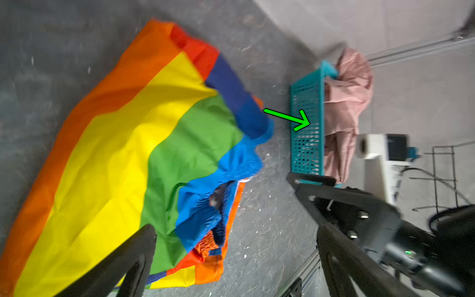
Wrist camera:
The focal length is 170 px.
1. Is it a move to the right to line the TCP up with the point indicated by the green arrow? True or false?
true
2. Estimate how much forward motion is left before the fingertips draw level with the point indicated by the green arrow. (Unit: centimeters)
38 cm
